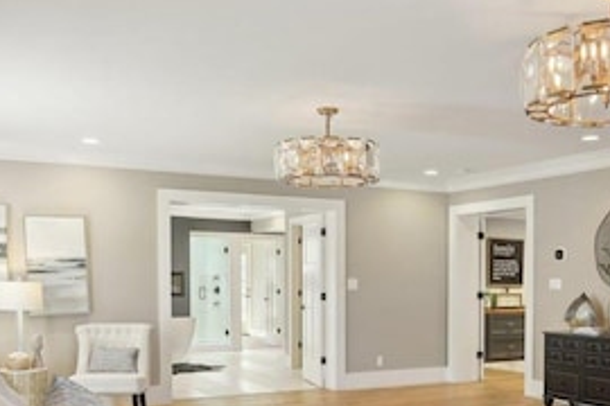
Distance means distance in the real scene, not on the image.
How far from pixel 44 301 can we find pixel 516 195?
493cm

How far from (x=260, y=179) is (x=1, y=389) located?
19.5 feet

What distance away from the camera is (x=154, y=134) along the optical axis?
6193mm

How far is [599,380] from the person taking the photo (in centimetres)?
611

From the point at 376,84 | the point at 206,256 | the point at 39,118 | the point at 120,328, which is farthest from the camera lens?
the point at 206,256

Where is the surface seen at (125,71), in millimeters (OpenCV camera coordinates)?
(-1021, -747, 4421)

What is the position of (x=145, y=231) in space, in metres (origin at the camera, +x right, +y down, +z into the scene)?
(-1.55, 0.30, 7.36)

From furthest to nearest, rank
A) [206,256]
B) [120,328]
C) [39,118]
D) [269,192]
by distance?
[206,256]
[269,192]
[120,328]
[39,118]

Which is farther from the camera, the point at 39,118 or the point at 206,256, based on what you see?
the point at 206,256

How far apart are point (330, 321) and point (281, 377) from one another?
1.23 m

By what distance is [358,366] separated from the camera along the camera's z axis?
8.16 meters

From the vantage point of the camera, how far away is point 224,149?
22.2 feet

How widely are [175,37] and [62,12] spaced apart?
0.54 metres

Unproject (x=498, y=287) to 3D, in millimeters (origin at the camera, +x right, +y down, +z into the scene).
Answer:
(2914, 1282, 10577)

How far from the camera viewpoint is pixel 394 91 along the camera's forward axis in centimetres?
471

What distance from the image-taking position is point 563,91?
110 inches

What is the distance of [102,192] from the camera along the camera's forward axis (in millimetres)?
7231

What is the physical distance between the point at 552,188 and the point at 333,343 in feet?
9.69

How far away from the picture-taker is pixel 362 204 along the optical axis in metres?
8.41

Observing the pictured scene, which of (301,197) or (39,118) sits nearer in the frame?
(39,118)

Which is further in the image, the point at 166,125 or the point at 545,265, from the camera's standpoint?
the point at 545,265

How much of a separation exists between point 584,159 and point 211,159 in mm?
3642

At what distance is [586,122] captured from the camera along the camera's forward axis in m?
3.13
